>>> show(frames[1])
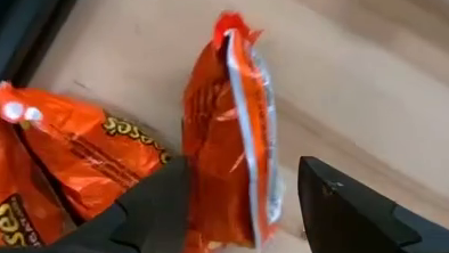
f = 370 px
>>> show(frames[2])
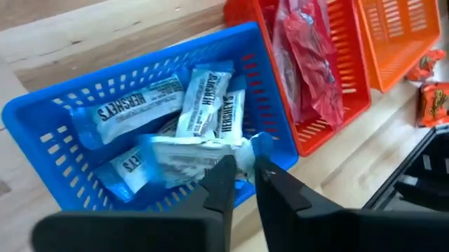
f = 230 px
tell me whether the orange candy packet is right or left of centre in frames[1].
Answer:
left
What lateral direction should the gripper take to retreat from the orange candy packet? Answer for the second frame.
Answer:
left
